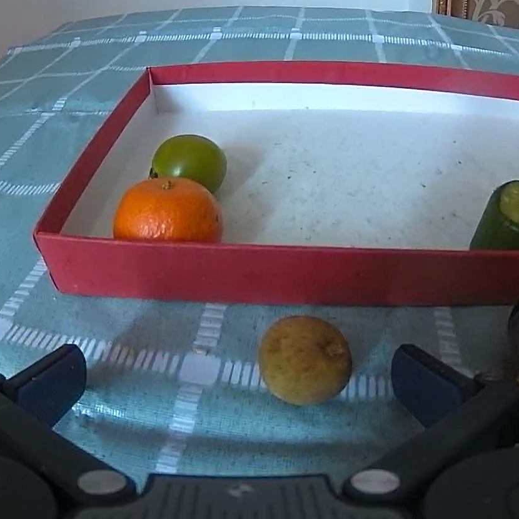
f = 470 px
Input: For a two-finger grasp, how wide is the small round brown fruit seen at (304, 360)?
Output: 29 millimeters
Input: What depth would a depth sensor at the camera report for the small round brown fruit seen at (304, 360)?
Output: 136 millimeters
